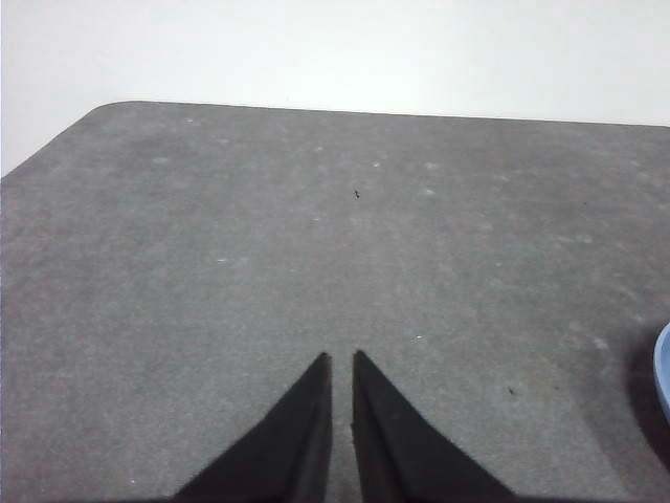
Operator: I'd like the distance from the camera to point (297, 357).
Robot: 11.3 inches
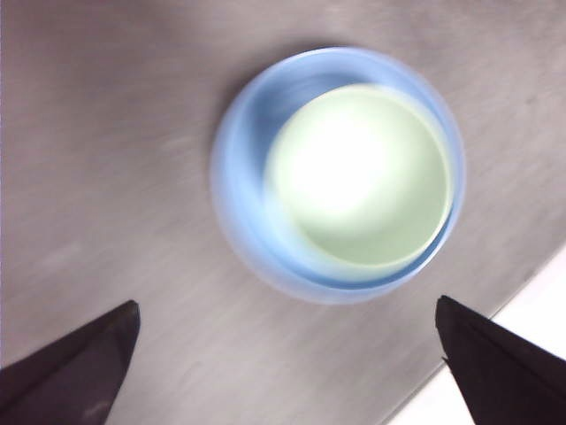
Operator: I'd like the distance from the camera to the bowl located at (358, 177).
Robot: 13.8 inches
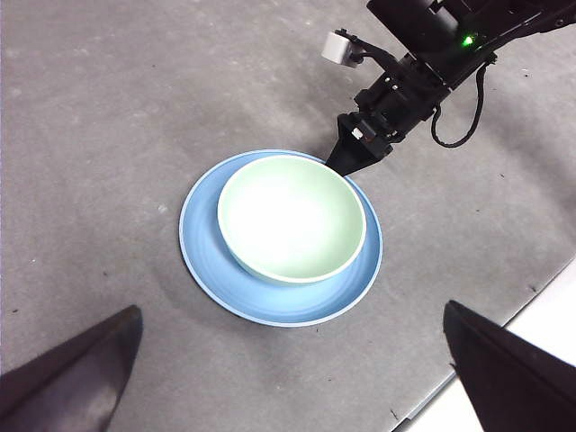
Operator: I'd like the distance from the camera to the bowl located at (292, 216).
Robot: 16.7 inches
